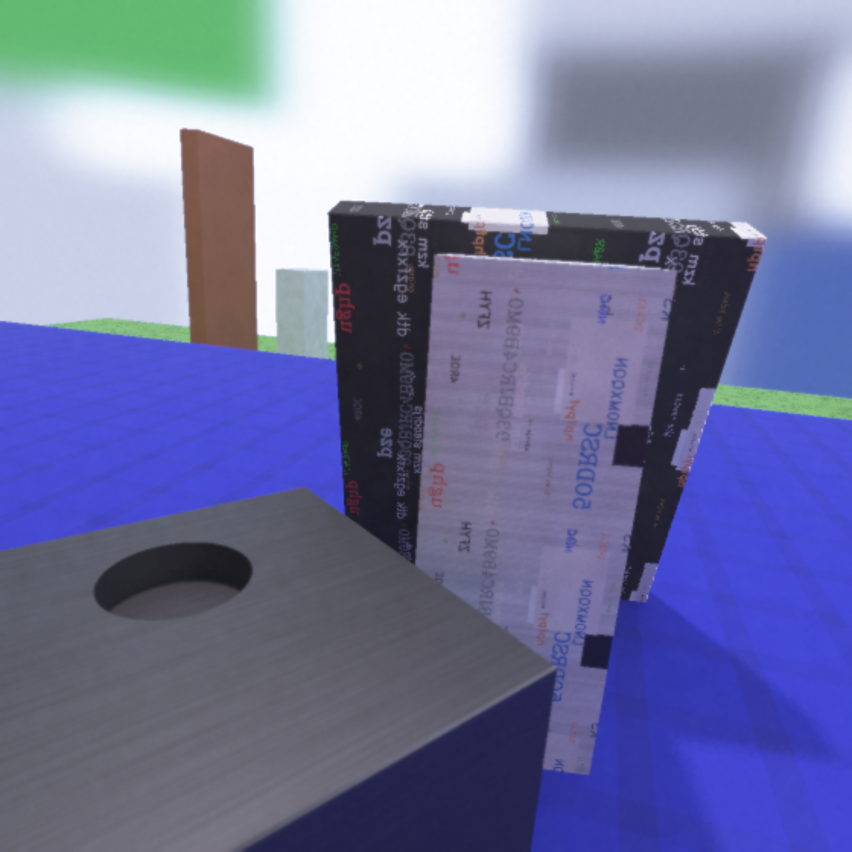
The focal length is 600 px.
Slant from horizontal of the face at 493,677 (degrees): 0
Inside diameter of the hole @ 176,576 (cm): 4
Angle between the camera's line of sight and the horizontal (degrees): 17
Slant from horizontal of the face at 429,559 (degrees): 90
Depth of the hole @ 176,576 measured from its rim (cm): 1
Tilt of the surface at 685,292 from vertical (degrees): 16
